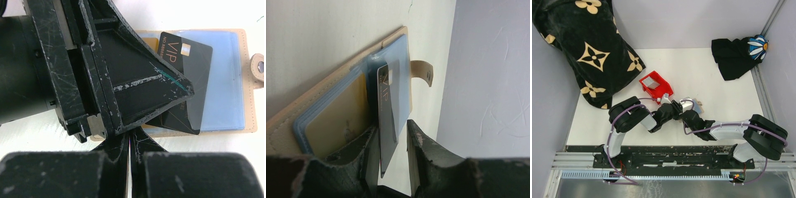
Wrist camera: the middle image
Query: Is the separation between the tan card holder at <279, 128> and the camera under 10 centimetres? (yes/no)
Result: yes
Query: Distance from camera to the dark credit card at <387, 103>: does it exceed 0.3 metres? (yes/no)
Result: no
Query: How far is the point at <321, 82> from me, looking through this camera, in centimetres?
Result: The camera is 8.9 centimetres from the point at <321, 82>.
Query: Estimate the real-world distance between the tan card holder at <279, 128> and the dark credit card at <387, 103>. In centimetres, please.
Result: approx 8.0 centimetres
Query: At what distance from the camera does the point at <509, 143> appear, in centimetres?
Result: The point at <509, 143> sits about 54.8 centimetres away.
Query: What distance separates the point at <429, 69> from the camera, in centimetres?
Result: Somewhere near 18.6 centimetres.
